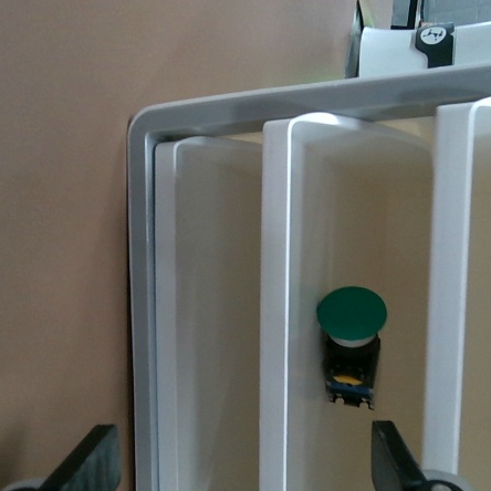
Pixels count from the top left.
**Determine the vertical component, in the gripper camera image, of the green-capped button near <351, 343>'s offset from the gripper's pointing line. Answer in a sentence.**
Jog 1.6 centimeters up.

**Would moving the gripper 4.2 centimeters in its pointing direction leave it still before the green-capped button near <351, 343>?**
Yes.

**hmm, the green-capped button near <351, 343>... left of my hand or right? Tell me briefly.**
From what I can see, right.

